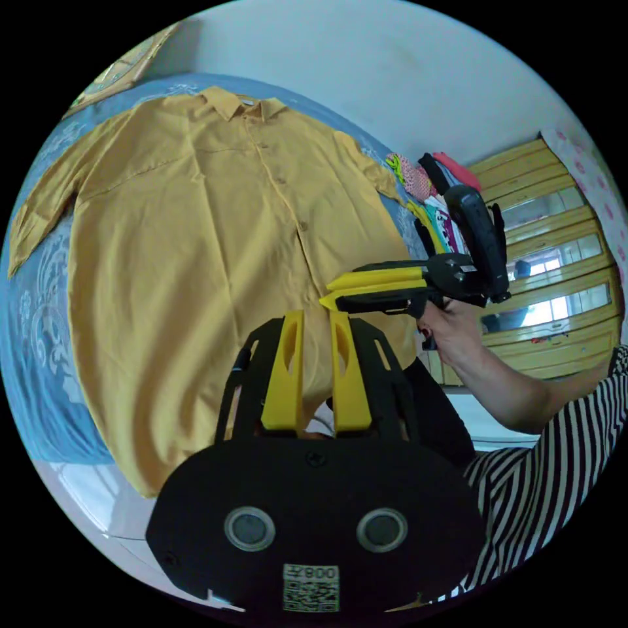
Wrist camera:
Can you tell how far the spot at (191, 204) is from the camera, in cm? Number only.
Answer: 14.1
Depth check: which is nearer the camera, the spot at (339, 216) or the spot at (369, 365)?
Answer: spot at (369, 365)
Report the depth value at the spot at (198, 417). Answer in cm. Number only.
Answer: 11.7
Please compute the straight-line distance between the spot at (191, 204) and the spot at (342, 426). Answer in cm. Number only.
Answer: 22.4
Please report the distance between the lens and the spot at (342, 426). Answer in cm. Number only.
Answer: 6.1
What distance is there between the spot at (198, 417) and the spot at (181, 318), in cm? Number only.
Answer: 8.0
